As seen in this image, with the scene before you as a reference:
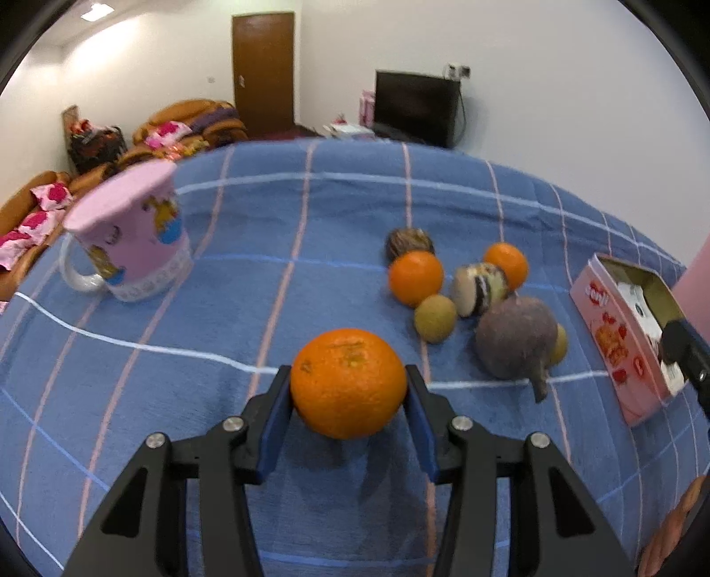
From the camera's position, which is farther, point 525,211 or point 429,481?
point 525,211

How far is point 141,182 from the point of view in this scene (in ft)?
0.44

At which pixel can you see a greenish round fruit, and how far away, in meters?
(435,318), 0.147 meters

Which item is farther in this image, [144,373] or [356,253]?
[356,253]

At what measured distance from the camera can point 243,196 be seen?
0.23 metres

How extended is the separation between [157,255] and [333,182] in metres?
0.16

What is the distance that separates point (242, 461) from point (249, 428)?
0.01 m

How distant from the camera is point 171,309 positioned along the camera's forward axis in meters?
0.16

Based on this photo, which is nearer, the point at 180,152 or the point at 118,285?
the point at 118,285

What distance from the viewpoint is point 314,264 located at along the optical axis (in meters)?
0.20

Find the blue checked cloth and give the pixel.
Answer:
(289, 222)

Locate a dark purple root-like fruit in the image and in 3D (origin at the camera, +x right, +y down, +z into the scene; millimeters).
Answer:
(517, 344), at (84, 20, 115)

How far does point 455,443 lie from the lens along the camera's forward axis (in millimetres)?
70

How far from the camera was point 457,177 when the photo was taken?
0.22 metres

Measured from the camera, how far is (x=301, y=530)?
0.276 ft

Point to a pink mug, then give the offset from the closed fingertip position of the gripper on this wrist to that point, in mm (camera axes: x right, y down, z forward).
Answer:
(133, 240), offset (-143, -77, 7)

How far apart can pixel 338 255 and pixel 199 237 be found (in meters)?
0.13

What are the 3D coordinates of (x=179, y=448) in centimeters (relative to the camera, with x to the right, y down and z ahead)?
(-5.2, 4.5, 6.4)

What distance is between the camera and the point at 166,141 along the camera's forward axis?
2.04 metres

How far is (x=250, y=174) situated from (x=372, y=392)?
23.2cm

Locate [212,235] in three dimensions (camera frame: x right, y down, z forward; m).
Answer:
(-0.123, -0.062, 0.222)
